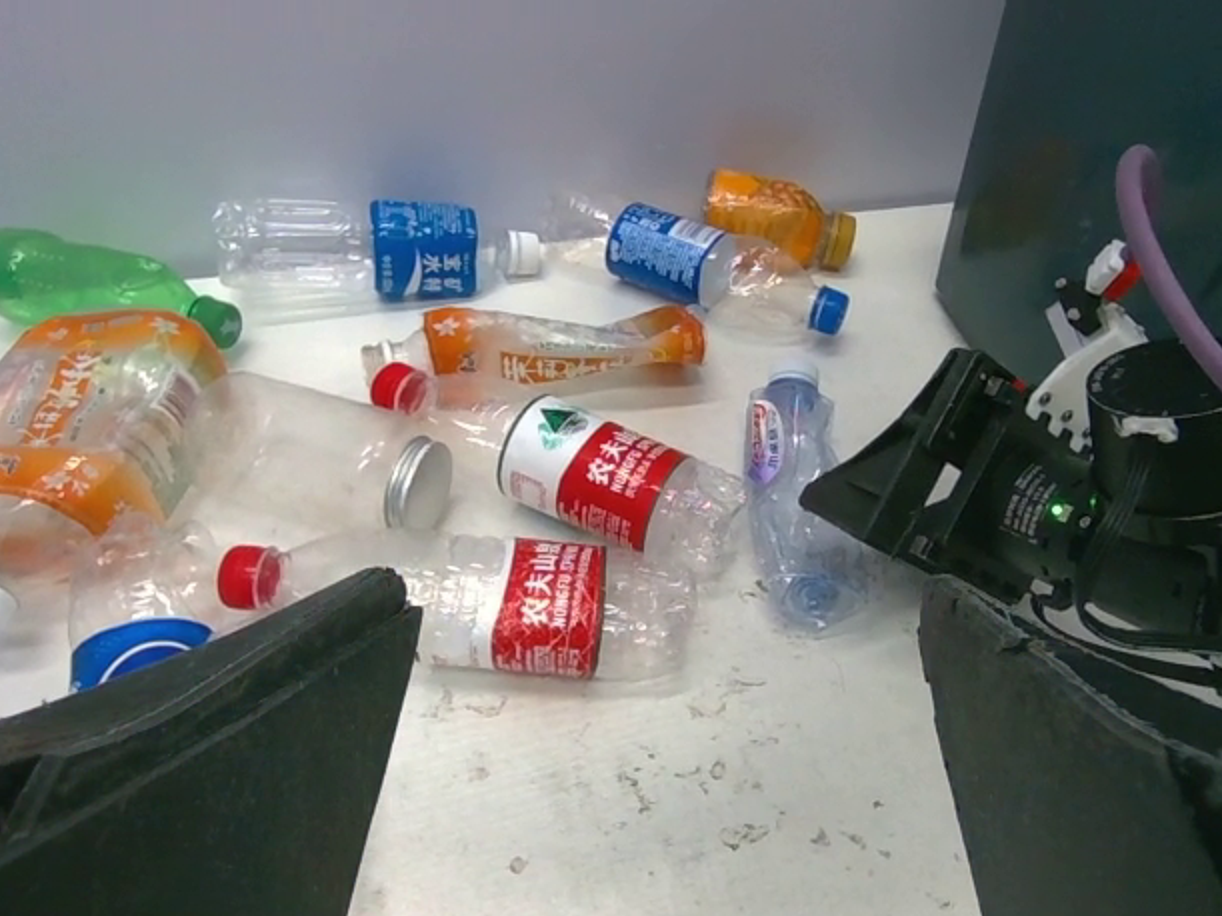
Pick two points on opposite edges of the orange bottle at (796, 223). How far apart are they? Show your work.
Actual span ≈ 11.7 cm
Edges: (708, 184), (850, 248)
Apparent span = √((850 - 708)² + (248 - 184)²) = 156 px
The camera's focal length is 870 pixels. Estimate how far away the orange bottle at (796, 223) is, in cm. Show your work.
Depth = focal length · actual span / apparent span = 870 · 11.7 / 156 = 65.2 cm
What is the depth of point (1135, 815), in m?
0.075
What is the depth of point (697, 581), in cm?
47.0
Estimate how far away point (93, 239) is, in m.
0.574
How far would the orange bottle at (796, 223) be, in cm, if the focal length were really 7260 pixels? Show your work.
Depth = focal length · actual span / apparent span = 7260 · 11.7 / 156 = 544.5 cm
